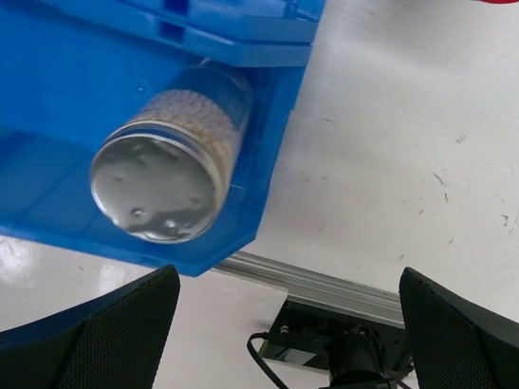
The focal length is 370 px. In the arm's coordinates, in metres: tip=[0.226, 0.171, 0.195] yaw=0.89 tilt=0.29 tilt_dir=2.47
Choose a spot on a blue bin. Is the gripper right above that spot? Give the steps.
Blue bin: pixel (83, 64)
Where the gripper would land: (297, 124)
Gap right in the image ≈ -0.159 m
Gap up in the image ≈ 0.047 m
Image right, in the arm's axes = (cos(yaw), sin(yaw)) = (cos(0.89), sin(0.89)) = (0.629, 0.777)
Image up, in the arm's axes = (-sin(yaw), cos(yaw)) = (-0.777, 0.629)
Move = gap right × image right + gap up × image up = -0.159 × (0.629, 0.777) + 0.047 × (-0.777, 0.629) = (-0.137, -0.094) m
New position = tip + move = (0.226, 0.171) + (-0.137, -0.094) = (0.089, 0.077) m
Length of the move = √((-0.137)² + (-0.094)²) = 0.166 m
Lined up (within 0.02 m)? 0.166 ≥ 0.02, so no
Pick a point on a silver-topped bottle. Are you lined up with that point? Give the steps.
Silver-topped bottle: pixel (161, 171)
Where the gripper would land: (297, 124)
Gap right in the image ≈ -0.055 m
Gap up in the image ≈ 0.030 m, ignoring height (the point only appears below the landing spot because of the viewpoint)
Image right, in the arm's axes = (cos(yaw), sin(yaw)) = (cos(0.89), sin(0.89)) = (0.629, 0.777)
Image up, in the arm's axes = (-sin(yaw), cos(yaw)) = (-0.777, 0.629)
Move = gap right × image right + gap up × image up = -0.055 × (0.629, 0.777) + 0.030 × (-0.777, 0.629) = (-0.058, -0.024) m
New position = tip + move = (0.226, 0.171) + (-0.058, -0.024) = (0.168, 0.147) m
Length of the move = √((-0.058)² + (-0.024)²) = 0.063 m
Lined up (within 0.02 m)? 0.063 ≥ 0.02, so no
